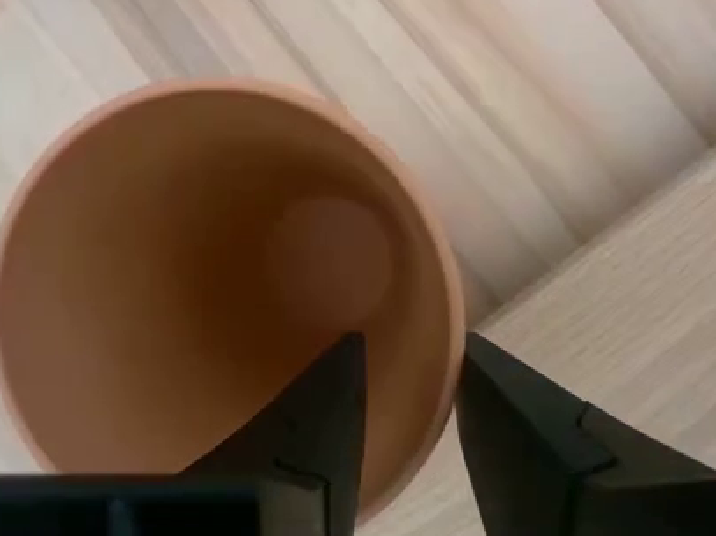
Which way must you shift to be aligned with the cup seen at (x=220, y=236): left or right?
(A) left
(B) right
A
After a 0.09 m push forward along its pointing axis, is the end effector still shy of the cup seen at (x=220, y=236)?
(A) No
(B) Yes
A
